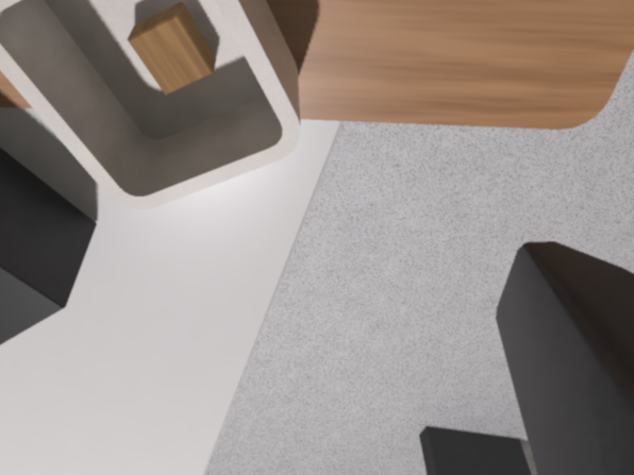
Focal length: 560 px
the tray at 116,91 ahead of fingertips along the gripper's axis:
6.4 inches
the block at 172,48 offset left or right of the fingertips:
left 1.3 inches
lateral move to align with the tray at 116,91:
left 2.5 inches
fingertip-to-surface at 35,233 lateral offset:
left 4.2 inches
